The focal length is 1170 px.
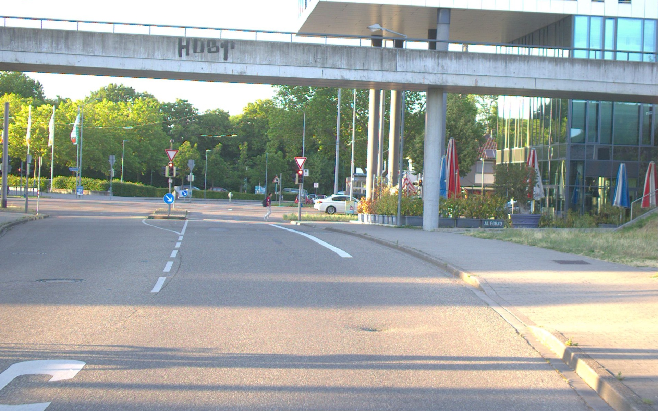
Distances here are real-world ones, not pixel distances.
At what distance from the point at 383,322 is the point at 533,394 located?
16.1ft

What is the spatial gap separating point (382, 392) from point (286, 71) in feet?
116

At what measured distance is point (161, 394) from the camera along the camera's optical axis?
339 inches

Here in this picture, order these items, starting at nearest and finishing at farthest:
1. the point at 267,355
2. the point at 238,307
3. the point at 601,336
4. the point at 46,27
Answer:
the point at 267,355, the point at 601,336, the point at 238,307, the point at 46,27

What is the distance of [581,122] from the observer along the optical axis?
56.6 metres

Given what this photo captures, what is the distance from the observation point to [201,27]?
1707 inches

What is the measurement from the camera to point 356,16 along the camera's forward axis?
60.1 meters

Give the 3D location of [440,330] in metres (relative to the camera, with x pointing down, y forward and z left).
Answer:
(1.41, 12.88, -1.25)

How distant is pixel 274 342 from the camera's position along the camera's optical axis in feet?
38.3

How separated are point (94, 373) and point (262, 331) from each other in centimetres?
313

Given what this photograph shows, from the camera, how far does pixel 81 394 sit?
860 centimetres

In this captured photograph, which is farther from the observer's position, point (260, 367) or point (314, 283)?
point (314, 283)

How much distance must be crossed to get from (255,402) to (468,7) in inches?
1934

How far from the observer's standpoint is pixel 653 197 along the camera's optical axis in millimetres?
50214

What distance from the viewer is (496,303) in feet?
52.2

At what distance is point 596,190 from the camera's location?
56.6 m

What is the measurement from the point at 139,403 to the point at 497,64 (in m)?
37.5

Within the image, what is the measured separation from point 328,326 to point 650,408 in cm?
587

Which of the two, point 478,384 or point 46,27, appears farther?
point 46,27

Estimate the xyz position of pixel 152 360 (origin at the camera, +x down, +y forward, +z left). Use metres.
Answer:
(1.39, 10.37, 1.54)

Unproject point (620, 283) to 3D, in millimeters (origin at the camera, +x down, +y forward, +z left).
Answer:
(1271, 18258, -4561)

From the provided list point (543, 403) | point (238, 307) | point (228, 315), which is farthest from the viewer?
point (238, 307)
